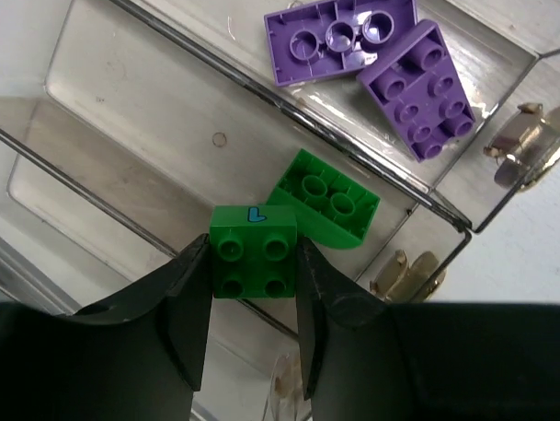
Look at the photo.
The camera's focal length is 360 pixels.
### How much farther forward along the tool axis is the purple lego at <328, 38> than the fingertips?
Approx. 7.7 centimetres.

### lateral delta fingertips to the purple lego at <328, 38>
Right 3.2 centimetres.

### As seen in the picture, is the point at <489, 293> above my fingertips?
No.

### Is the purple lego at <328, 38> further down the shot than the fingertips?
No.

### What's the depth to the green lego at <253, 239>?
Approx. 13.6 centimetres.

